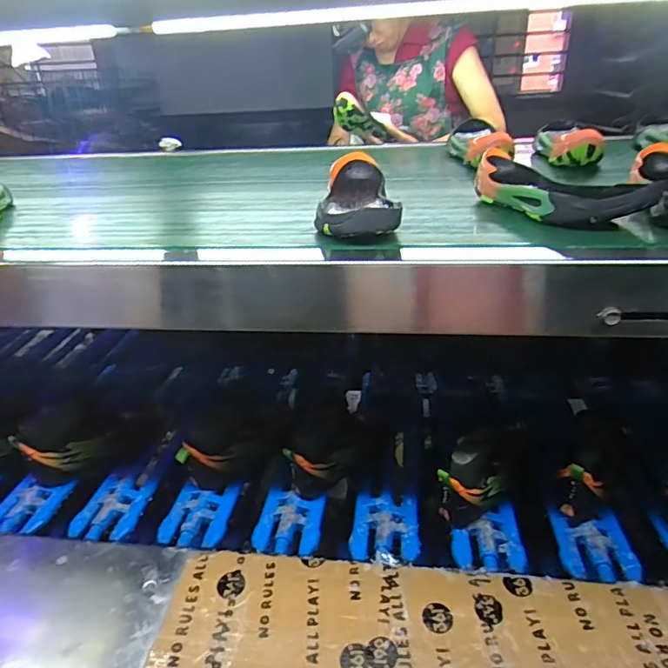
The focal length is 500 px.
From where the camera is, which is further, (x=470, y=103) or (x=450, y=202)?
(x=470, y=103)

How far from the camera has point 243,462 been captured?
0.78 meters

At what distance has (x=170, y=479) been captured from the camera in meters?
0.81

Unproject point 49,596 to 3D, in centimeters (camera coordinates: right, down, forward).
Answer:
(-34.9, 32.1, 60.8)

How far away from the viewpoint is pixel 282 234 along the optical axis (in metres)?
0.58

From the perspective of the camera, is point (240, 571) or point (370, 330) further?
point (370, 330)

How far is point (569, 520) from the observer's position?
71.0 cm

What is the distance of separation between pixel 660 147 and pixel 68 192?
0.91 meters

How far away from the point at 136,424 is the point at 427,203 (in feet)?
2.08

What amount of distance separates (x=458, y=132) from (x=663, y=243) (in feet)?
1.86

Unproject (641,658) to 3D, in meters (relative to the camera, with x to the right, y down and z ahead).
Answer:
(0.320, 0.338, 0.517)

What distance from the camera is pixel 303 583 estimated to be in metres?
0.60

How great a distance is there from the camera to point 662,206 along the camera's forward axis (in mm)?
517

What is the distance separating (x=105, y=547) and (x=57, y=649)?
129 mm

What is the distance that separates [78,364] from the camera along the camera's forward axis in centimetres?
128.3

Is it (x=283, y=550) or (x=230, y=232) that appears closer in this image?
(x=230, y=232)

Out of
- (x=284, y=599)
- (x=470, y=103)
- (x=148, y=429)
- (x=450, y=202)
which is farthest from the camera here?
(x=470, y=103)

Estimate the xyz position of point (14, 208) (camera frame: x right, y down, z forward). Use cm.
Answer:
(-50.8, -20.0, 78.9)

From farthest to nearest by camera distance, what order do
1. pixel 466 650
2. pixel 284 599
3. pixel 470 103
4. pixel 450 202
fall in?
1. pixel 470 103
2. pixel 450 202
3. pixel 284 599
4. pixel 466 650

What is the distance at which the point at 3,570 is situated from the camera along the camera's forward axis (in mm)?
645

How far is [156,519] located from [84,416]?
224mm

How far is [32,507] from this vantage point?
2.544ft

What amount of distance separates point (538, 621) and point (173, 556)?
0.45m
